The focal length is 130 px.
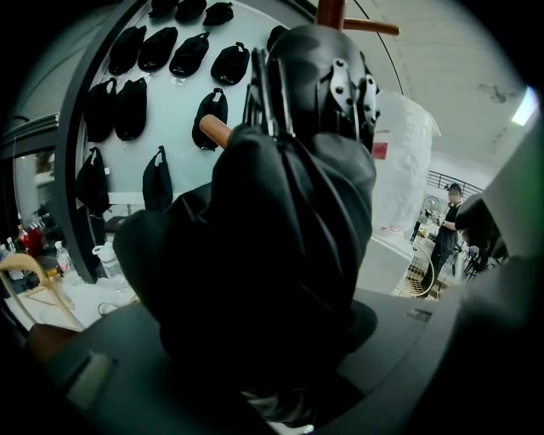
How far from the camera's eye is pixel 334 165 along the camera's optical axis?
0.074 meters

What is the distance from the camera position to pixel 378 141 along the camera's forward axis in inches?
11.61

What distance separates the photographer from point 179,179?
473 mm

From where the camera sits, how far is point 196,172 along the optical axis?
50.3 cm

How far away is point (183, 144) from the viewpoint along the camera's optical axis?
0.431 m

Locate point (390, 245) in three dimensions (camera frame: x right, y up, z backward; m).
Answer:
(0.324, -0.079, -0.275)

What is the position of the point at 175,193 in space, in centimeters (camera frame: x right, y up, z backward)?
(-42.6, 10.3, -48.0)

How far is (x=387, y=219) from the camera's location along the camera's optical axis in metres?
0.313

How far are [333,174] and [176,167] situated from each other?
0.610 meters

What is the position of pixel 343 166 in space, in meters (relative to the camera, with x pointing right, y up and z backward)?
(0.046, 0.033, -0.075)

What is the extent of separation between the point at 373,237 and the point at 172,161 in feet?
2.548

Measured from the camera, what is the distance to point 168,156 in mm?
415

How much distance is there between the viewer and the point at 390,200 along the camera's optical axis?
29.2 cm

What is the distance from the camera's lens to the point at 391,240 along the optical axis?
29.5cm

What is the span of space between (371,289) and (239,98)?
90.6 cm
